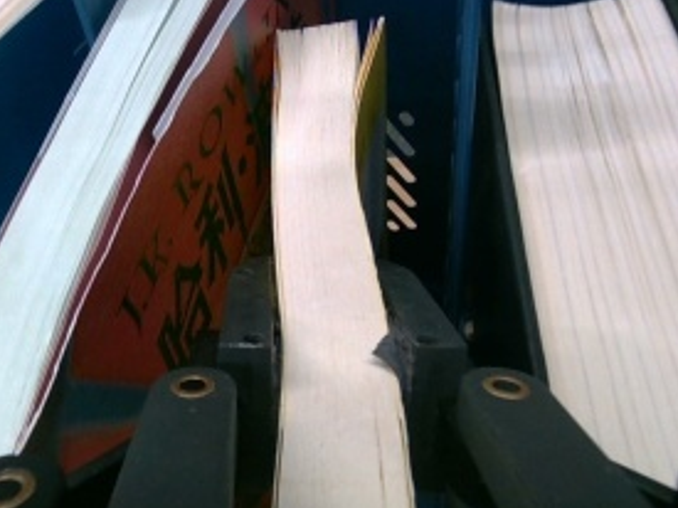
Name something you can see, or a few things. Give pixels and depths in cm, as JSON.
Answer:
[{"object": "thick white-paged book", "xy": [622, 193], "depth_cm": 11.4}]

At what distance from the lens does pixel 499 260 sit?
0.12m

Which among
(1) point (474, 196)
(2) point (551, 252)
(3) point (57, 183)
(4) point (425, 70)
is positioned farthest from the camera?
(4) point (425, 70)

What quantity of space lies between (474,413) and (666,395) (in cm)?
4.2

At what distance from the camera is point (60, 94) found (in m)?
0.15

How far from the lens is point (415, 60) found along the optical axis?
21.8cm

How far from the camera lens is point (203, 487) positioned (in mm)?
50

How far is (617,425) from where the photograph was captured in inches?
3.44

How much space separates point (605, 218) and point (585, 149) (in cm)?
1.9

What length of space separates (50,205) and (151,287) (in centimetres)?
2.2

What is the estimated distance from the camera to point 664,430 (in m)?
0.09

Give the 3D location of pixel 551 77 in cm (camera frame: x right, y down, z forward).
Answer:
(5.0, -4.2, 13.7)

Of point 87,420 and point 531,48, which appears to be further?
point 531,48

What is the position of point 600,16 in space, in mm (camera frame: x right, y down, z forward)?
(66, -61, 148)

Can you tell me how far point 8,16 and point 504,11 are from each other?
0.433ft

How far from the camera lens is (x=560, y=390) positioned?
0.09m

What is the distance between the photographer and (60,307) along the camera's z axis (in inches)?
2.79

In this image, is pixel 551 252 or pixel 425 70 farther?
pixel 425 70
